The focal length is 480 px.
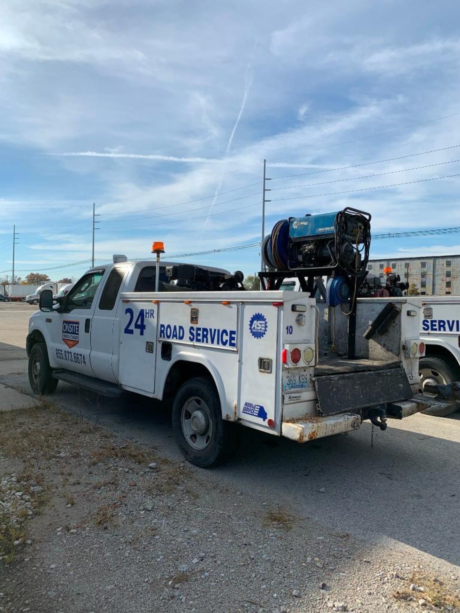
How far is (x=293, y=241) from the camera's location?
5.46 m

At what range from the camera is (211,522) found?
360 centimetres

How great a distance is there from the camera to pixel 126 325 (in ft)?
18.7

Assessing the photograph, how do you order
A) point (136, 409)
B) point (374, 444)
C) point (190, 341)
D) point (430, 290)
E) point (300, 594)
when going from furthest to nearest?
point (430, 290) > point (136, 409) > point (374, 444) > point (190, 341) > point (300, 594)

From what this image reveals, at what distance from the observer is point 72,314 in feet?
22.7

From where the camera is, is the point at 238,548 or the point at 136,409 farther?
the point at 136,409

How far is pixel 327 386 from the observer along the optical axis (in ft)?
13.5

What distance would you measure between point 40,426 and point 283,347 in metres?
3.80

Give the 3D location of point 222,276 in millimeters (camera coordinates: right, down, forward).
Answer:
(-110, -430, 6715)

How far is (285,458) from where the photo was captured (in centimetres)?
503

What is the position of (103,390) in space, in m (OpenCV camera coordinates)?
(-1.58, 1.05, 5.93)

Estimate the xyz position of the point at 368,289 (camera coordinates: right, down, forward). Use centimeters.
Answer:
(234, -28, 802)

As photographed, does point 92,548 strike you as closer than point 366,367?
Yes

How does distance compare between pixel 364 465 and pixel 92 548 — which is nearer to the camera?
pixel 92 548

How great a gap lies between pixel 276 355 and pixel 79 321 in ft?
12.5

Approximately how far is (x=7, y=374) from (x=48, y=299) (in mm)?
3840

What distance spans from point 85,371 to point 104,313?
992 mm

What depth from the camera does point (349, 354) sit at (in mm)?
5484

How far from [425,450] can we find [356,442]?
76 centimetres

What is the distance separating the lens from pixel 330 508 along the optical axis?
153 inches

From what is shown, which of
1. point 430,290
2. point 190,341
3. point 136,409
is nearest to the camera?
point 190,341

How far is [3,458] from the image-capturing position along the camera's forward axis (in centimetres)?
482

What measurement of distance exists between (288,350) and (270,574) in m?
1.58
